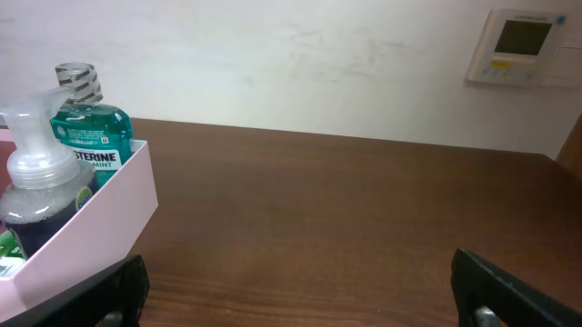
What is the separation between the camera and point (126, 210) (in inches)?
11.43

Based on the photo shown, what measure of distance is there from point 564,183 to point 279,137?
53.3 centimetres

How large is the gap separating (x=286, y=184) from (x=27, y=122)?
30.8 cm

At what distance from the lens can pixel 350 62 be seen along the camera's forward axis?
1.829 ft

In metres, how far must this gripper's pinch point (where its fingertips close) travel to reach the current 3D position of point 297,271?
0.227

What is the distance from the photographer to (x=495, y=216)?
1.391ft

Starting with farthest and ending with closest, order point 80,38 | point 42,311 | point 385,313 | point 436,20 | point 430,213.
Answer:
1. point 80,38
2. point 436,20
3. point 430,213
4. point 385,313
5. point 42,311

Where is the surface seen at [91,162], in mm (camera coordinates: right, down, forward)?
(-206, 0, 306)

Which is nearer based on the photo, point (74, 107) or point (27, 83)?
point (74, 107)

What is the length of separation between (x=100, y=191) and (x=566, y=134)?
32.81 inches

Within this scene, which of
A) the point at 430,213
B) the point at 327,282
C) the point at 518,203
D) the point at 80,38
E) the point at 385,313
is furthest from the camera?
the point at 80,38

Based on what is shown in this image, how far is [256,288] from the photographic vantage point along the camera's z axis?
0.938 feet

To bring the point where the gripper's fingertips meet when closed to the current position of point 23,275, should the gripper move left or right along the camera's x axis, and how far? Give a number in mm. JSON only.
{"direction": "left", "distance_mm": 162}

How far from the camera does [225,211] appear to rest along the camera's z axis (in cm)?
38.1

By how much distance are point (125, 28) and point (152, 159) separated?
10.37 inches

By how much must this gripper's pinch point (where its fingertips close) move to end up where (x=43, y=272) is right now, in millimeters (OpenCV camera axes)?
(-162, 39, 99)

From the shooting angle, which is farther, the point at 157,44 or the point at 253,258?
the point at 157,44

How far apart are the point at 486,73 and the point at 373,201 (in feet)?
1.155

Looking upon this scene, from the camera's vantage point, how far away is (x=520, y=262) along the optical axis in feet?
1.142

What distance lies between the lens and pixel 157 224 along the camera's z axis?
0.348 metres

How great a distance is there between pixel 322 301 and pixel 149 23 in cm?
54.4

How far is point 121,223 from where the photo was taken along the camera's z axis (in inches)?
11.10

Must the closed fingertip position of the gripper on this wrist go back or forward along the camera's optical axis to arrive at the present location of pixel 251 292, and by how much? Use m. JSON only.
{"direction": "forward", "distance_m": 0.185}

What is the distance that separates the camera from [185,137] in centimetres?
55.7

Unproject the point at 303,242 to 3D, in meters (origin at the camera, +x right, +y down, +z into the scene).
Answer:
(0.017, 0.093, 0.345)

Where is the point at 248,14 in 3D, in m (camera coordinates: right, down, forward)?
(-0.071, -0.264, 0.524)

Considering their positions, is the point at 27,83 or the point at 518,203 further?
the point at 27,83
